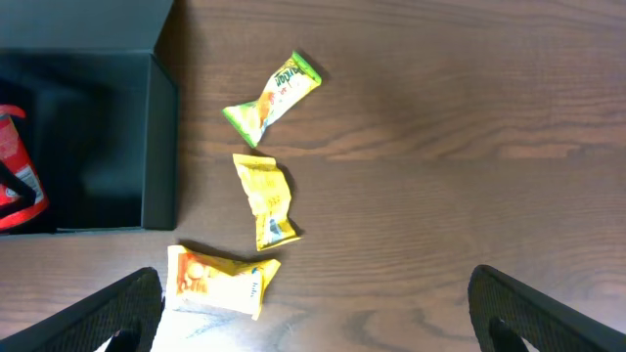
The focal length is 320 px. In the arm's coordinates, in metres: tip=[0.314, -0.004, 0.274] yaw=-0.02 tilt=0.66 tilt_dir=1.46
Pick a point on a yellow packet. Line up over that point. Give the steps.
Yellow packet: pixel (261, 176)
Going straight down, the gripper lands at: (293, 257)
Offset right in the picture ≈ -0.038 m
Offset up in the picture ≈ 0.089 m
Picture right, in the arm's axes = (cos(yaw), sin(yaw)) = (cos(-0.02), sin(-0.02)) = (1.000, -0.020)
Picture up, in the arm's axes = (-sin(yaw), cos(yaw)) = (0.020, 1.000)
Move = offset right × picture right + offset up × picture up = -0.038 × (1.000, -0.020) + 0.089 × (0.020, 1.000) = (-0.036, 0.090) m
Goal = tip + move = (0.314, -0.004) + (-0.036, 0.090) = (0.278, 0.086) m
Distance to move = √((-0.036)² + 0.090²) = 0.097 m
Lined up already (within 0.02 m)? 0.097 ≥ 0.02, so no
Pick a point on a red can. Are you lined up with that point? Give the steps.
Red can: pixel (16, 161)
Going straight down, the gripper lands at: (293, 257)
Offset right in the picture ≈ -0.258 m
Offset up in the picture ≈ 0.086 m
Picture right, in the arm's axes = (cos(yaw), sin(yaw)) = (cos(-0.02), sin(-0.02)) = (1.000, -0.020)
Picture up, in the arm's axes = (-sin(yaw), cos(yaw)) = (0.020, 1.000)
Move = offset right × picture right + offset up × picture up = -0.258 × (1.000, -0.020) + 0.086 × (0.020, 1.000) = (-0.256, 0.091) m
Goal = tip + move = (0.314, -0.004) + (-0.256, 0.091) = (0.058, 0.087) m
Distance to move = √((-0.256)² + 0.091²) = 0.272 m
Lined up (within 0.02 m)? 0.272 ≥ 0.02, so no
